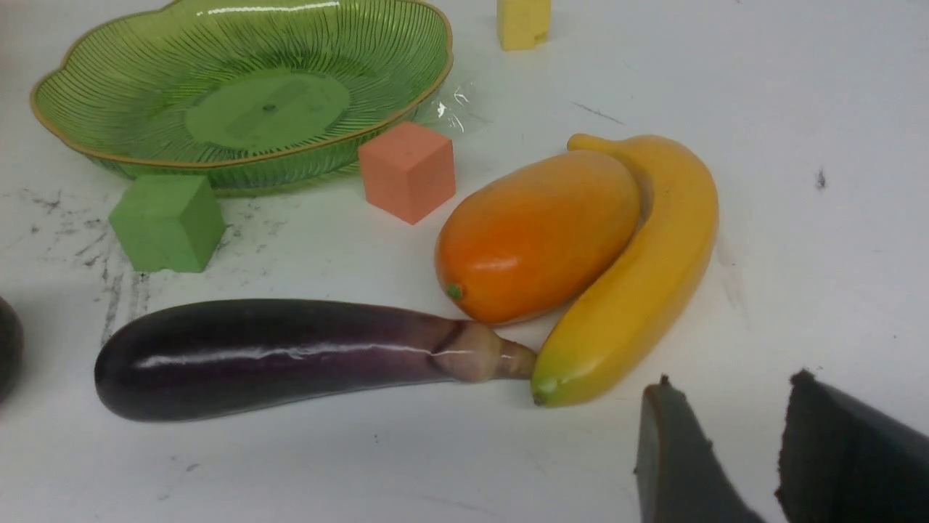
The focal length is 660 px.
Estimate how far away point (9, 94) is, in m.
0.47
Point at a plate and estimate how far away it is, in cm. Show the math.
Position in the image: (290, 163)
Endpoints: (30, 98), (430, 98)
Size in pixels = 430 − 30 = 400 px
True size ≈ 22.6 cm
Distance from the camera = focal length × true size ÷ size in pixels = 660 × 22.6 ÷ 400 = 37.3 cm
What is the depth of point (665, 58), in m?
0.48
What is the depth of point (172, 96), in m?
0.45
